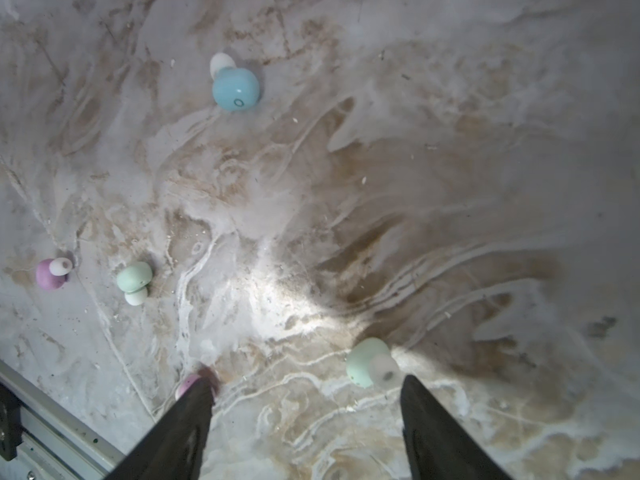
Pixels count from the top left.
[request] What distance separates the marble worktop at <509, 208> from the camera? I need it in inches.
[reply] 3.8
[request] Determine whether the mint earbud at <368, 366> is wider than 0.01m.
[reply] yes
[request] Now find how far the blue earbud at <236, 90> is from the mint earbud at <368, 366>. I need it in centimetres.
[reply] 12.4
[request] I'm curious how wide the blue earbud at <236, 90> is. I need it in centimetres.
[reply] 2.0
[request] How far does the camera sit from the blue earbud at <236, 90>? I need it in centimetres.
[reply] 11.6
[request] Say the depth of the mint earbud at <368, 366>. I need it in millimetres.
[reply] 114
